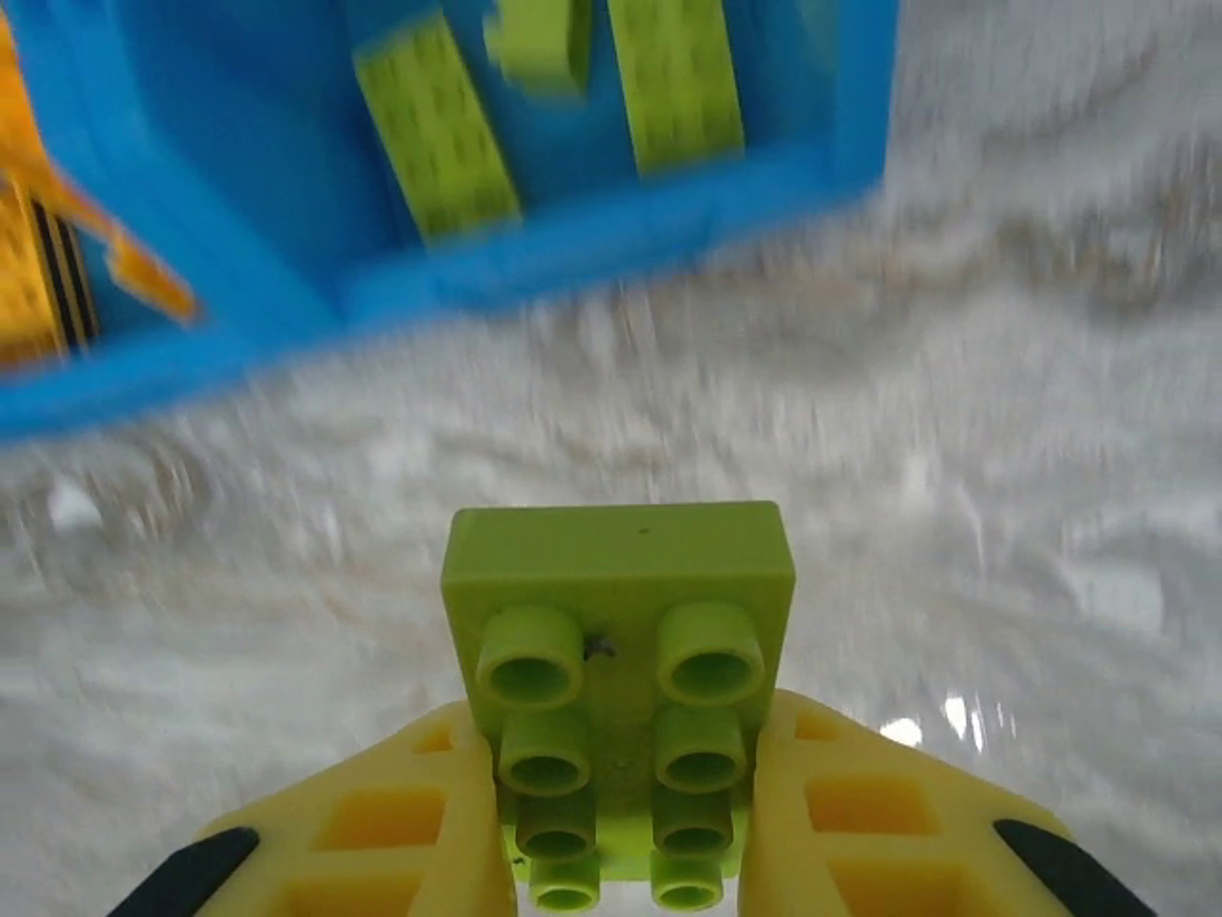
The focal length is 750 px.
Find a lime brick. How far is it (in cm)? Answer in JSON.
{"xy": [673, 42], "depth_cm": 20.9}
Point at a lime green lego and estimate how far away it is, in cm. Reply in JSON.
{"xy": [617, 629], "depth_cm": 7.3}
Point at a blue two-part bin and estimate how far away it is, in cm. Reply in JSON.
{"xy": [210, 119], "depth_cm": 15.8}
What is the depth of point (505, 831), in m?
0.063
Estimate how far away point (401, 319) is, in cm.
19.7
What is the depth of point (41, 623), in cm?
28.4
